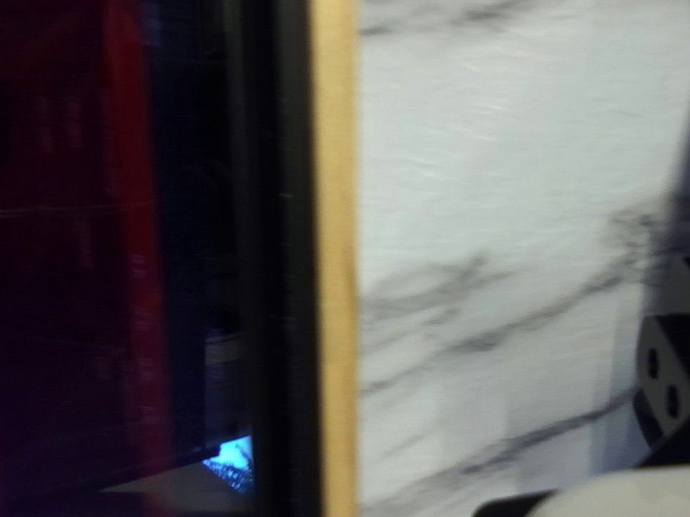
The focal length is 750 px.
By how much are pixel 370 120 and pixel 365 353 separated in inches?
2.86

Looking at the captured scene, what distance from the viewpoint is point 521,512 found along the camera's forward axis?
99 millimetres

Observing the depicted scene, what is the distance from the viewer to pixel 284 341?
0.24 meters

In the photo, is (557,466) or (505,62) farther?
(557,466)

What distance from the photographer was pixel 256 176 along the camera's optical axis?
0.23 m

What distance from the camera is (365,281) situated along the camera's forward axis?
0.771 ft

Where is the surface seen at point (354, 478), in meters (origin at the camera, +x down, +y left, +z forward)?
(0.073, -0.004, 0.245)

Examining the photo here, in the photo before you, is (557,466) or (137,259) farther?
(557,466)

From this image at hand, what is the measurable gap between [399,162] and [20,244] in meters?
0.12

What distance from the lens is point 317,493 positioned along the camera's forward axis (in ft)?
0.80

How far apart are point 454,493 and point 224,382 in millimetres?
87

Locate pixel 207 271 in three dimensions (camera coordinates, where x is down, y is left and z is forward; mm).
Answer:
(4, 42, 235)

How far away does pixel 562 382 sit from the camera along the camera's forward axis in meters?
0.25

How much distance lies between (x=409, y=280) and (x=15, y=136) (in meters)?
0.12

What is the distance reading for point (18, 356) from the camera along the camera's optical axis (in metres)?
0.24

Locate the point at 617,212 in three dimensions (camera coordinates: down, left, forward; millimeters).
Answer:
(-15, -91, 243)

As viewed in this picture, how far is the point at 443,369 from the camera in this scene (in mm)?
243

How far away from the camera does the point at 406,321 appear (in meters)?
0.24

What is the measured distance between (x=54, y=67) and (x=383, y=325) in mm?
121

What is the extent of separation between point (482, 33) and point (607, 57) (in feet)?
0.14
